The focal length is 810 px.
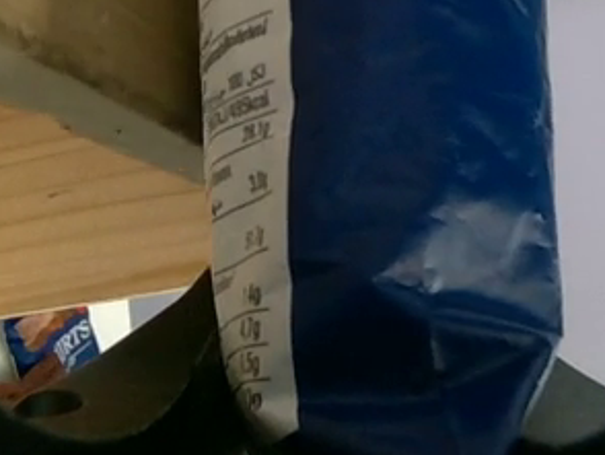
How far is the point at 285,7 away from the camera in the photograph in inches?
3.25

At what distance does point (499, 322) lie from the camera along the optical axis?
75 millimetres

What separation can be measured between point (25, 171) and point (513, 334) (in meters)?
0.373

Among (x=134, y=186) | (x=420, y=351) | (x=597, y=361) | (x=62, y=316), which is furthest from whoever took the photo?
(x=597, y=361)

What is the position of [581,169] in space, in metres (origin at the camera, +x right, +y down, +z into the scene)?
(0.337, -0.069, 0.951)

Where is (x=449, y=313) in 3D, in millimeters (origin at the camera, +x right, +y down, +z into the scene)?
(13, 8, 73)

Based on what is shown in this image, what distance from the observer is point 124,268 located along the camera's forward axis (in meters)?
0.393

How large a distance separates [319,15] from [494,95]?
2.0 cm

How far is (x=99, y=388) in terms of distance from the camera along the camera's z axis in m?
0.075

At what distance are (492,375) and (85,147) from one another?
1.172 ft

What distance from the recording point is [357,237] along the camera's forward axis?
7.6cm

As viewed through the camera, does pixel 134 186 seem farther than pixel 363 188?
Yes

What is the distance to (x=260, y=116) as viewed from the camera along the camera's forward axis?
3.28 inches

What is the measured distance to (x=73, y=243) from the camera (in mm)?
401

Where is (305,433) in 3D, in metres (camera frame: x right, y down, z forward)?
(0.000, 0.019, 0.077)

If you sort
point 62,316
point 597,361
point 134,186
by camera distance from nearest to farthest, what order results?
point 134,186, point 62,316, point 597,361

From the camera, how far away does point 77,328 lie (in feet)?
2.791

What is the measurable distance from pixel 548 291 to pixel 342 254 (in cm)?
2.0

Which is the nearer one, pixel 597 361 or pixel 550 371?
pixel 550 371

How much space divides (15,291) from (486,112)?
36.8cm

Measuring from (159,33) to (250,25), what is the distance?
0.033 metres

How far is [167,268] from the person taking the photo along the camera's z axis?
387mm
